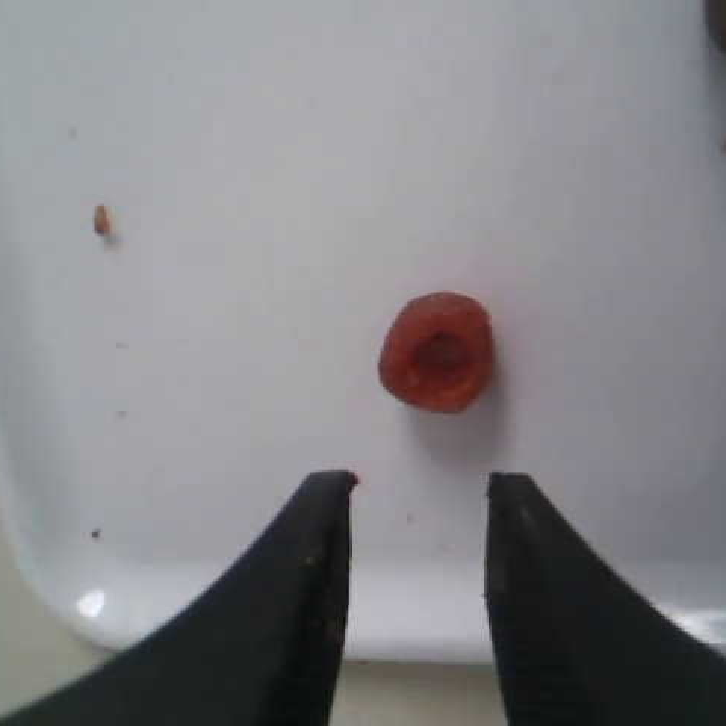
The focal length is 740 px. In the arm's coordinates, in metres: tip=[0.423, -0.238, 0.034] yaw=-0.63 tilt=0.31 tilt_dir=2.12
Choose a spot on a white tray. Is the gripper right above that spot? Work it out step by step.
White tray: pixel (306, 165)
Where the gripper would land: (487, 422)
Error right in the picture ≈ -0.041 m
Error up in the picture ≈ 0.055 m
Picture right, in the arm's axes = (cos(yaw), sin(yaw)) = (cos(-0.63), sin(-0.63)) = (0.808, -0.589)
Picture up, in the arm's axes = (-sin(yaw), cos(yaw)) = (0.589, 0.808)
Move = error right × picture right + error up × picture up = -0.041 × (0.808, -0.589) + 0.055 × (0.589, 0.808) = (-0.001, 0.069) m
Goal = tip + move = (0.423, -0.238) + (-0.001, 0.069) = (0.422, -0.169) m
Length of the move = √((-0.001)² + 0.069²) = 0.069 m
Lined up (within 0.02 m)? 0.069 ≥ 0.02, so no
